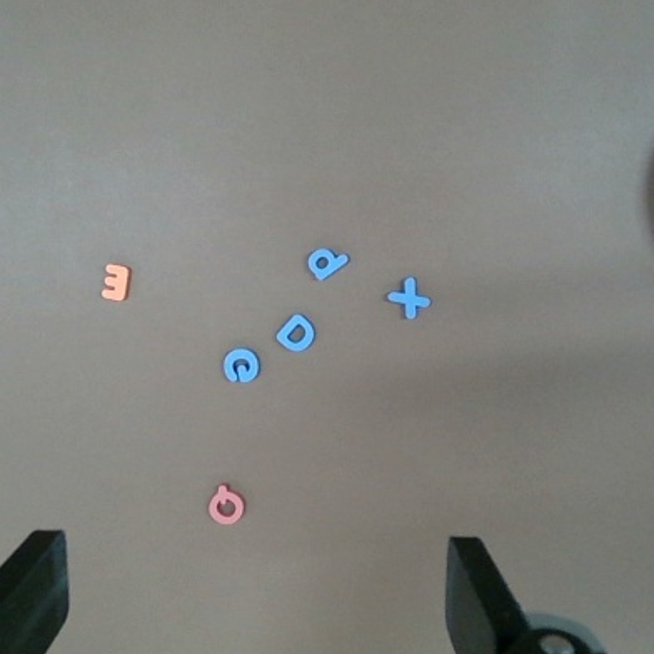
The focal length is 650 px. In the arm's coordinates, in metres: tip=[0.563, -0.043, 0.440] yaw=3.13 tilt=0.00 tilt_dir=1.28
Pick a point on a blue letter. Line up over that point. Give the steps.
Blue letter: at (299, 322)
Spot straight below the gripper: (288, 347)
Gap right in the picture ≈ 0.010 m
Gap up in the picture ≈ 0.023 m
Picture right, in the arm's axes = (cos(yaw), sin(yaw)) = (cos(3.13), sin(3.13)) = (-1.000, 0.012)
Picture up, in the arm's axes = (-sin(yaw), cos(yaw)) = (-0.012, -1.000)
Move = gap right × picture right + gap up × picture up = 0.010 × (-1.000, 0.012) + 0.023 × (-0.012, -1.000) = (-0.010, -0.023) m
New position = tip + move = (0.563, -0.043) + (-0.010, -0.023) = (0.553, -0.066) m
Distance to move = √((-0.010)² + (-0.023)²) = 0.025 m
Lined up before moving (within 0.02 m)? 0.025 ≥ 0.02, so no
